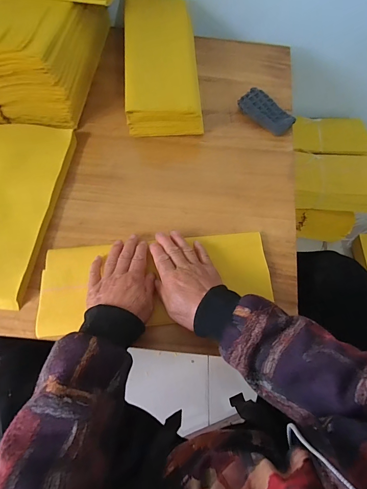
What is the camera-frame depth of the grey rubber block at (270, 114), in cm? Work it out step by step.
Opposite edges: (243, 94), (287, 132)
Physical size parallel to the image plane ≈ 10.9 cm
Size in pixels = sqrt((287 - 243)^2 + (132 - 94)^2) = 58 px
Focal length ≈ 300 px
Depth = focal length * physical size / size in pixels = 300 * 10.9 / 58 = 56.4 cm
